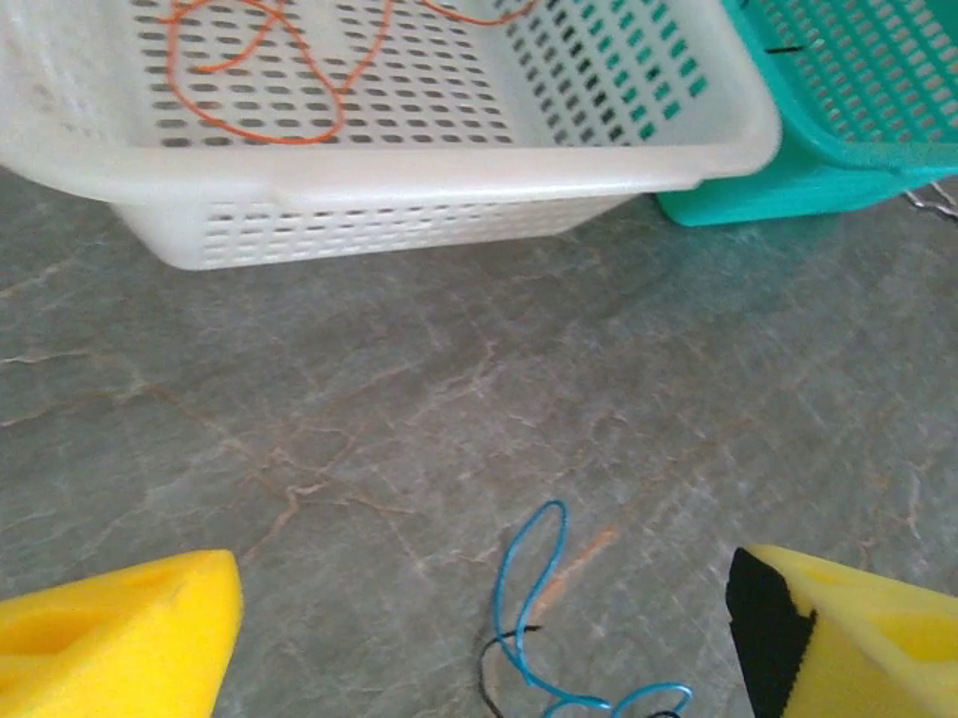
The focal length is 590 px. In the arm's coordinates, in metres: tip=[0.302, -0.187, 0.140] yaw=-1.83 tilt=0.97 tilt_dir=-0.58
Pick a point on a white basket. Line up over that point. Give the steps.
White basket: pixel (527, 126)
Where the gripper would land: (327, 611)
Offset right in the picture ≈ 0.080 m
Offset up in the picture ≈ 0.242 m
Picture right, in the arm's axes = (cos(yaw), sin(yaw)) = (cos(-1.83), sin(-1.83)) = (-0.256, -0.967)
Picture up, in the arm's axes = (-sin(yaw), cos(yaw)) = (0.967, -0.256)
Move = offset right * picture right + offset up * picture up = 0.080 * (-0.256, -0.967) + 0.242 * (0.967, -0.256) = (0.214, -0.139) m
Target = tip + move = (0.302, -0.187) + (0.214, -0.139) = (0.516, -0.326) m
Length of the move = sqrt(0.214^2 + (-0.139)^2) = 0.255 m
Lined up to begin with (within 0.02 m)? 0.255 >= 0.02, so no
